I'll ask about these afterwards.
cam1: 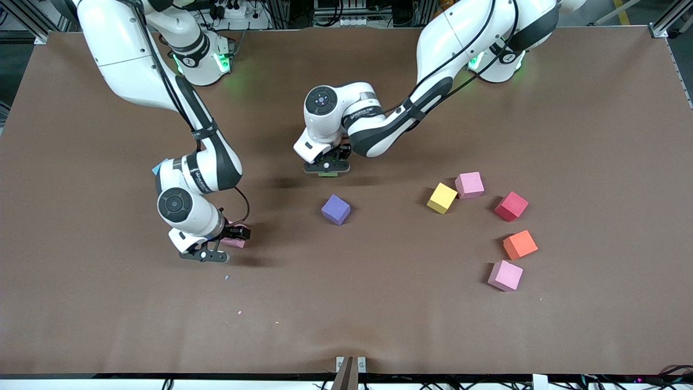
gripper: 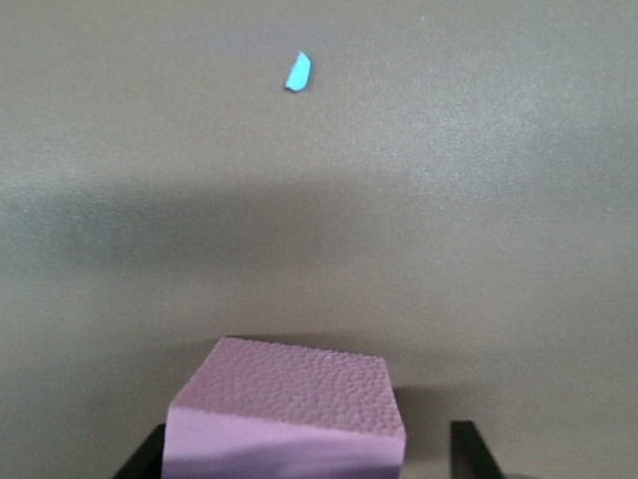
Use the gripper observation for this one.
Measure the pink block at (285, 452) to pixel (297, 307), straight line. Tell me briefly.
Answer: approx 6.1 centimeters
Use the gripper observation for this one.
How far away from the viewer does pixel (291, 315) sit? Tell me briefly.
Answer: 17.0 centimeters or so.
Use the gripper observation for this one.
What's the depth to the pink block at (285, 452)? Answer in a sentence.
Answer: I'd estimate 11.5 centimeters.
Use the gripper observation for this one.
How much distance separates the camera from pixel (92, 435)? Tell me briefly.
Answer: Somewhere near 17.7 centimeters.
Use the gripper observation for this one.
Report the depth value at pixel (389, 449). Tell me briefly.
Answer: Approximately 11.4 centimeters.
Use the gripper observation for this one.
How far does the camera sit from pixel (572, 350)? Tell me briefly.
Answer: Close to 16.8 centimeters.
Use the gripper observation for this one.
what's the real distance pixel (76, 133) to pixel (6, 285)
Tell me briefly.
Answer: Around 5.9 centimeters, point to point.
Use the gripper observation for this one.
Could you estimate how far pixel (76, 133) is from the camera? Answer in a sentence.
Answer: I'd say 16.4 centimeters.
